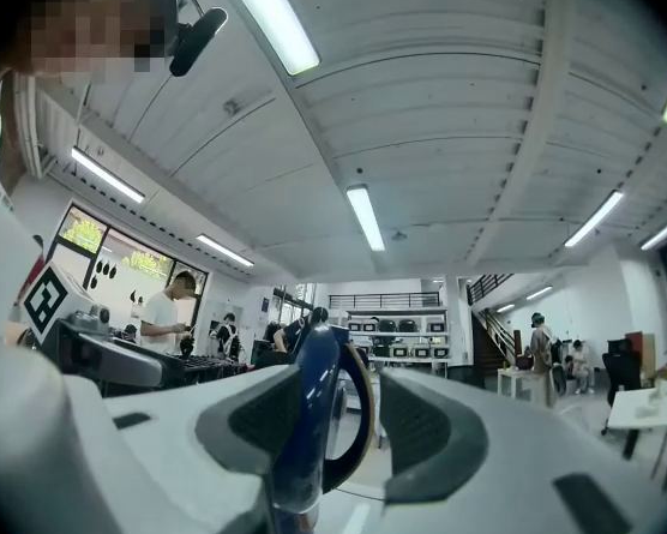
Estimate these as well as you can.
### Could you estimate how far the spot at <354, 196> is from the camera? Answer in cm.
It's 162.8 centimetres away.

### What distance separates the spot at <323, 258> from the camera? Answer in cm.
It's roughly 366.9 centimetres from the lens.

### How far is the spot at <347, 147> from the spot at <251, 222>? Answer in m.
They're about 1.891 metres apart.

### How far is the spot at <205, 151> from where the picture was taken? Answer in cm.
Its depth is about 154.5 centimetres.

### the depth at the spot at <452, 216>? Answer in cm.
216.3 centimetres.

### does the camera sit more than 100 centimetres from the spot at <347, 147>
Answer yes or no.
yes

